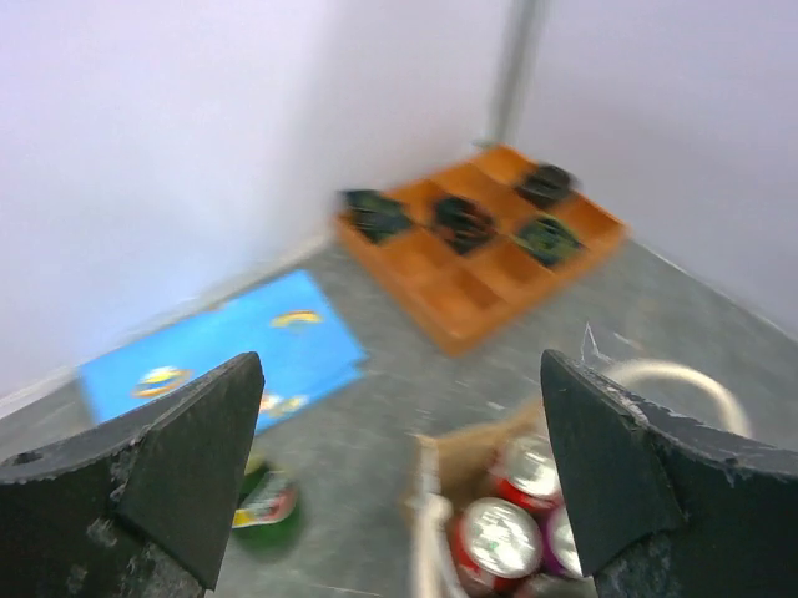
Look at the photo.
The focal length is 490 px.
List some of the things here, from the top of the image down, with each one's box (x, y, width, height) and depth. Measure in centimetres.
1. orange compartment tray: [335, 146, 291, 209]; 65.5 cm
2. dark green packet: [515, 163, 61, 48]; 72.9 cm
3. dark green packet: [343, 189, 70, 55]; 66.6 cm
4. dark green packet: [431, 196, 64, 59]; 67.7 cm
5. dark green packet: [512, 216, 72, 52]; 66.9 cm
6. blue folder: [81, 270, 284, 161]; 58.5 cm
7. white curved handle: [603, 359, 149, 78]; 31.1 cm
8. cardboard box: [401, 399, 144, 199]; 43.0 cm
9. red soda can: [491, 435, 71, 81]; 39.5 cm
10. green round container: [232, 458, 71, 99]; 36.8 cm
11. red soda can: [453, 497, 89, 101]; 35.9 cm

